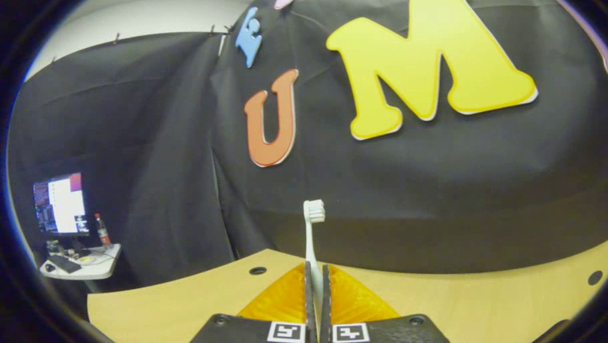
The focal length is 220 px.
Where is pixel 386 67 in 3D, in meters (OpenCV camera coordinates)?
(0.156, -0.235, 0.370)

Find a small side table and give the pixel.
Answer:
(83, 263)

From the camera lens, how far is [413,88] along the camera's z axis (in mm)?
342

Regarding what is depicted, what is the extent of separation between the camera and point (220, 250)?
883mm

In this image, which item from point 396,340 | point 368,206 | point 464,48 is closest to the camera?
point 396,340

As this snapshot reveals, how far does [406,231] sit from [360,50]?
443mm

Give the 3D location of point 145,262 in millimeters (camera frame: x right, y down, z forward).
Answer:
(-816, 492, 795)

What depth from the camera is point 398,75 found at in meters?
0.356

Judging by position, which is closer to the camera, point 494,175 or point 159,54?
point 494,175

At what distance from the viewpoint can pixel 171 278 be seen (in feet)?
2.774

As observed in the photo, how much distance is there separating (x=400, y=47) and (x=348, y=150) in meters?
0.273

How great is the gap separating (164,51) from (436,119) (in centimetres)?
125.4

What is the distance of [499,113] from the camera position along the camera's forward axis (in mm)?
238

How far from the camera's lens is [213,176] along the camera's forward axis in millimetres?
936

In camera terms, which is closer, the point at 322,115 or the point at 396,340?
the point at 396,340

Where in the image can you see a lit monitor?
(59, 203)

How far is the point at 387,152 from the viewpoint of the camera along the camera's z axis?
0.406m

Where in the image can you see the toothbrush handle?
(312, 259)

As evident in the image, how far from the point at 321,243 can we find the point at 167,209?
74.7 centimetres

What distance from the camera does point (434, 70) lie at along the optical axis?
30.3 cm
